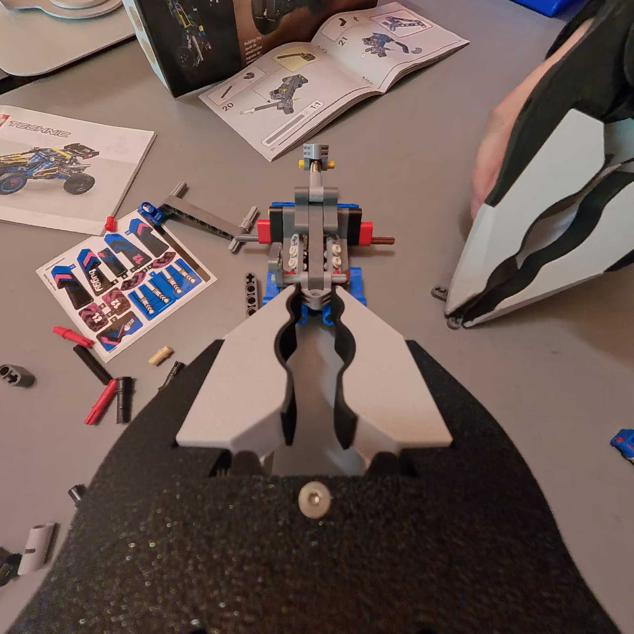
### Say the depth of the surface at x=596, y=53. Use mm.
97 mm, roughly.

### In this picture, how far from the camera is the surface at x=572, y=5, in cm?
The camera is 31.8 cm from the surface at x=572, y=5.

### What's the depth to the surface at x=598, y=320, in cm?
About 17.2 cm from the camera.

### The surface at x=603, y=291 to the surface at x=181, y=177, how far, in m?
About 0.313 m.

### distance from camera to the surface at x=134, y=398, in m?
The camera is 0.147 m from the surface at x=134, y=398.

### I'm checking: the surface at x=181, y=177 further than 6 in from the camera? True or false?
true

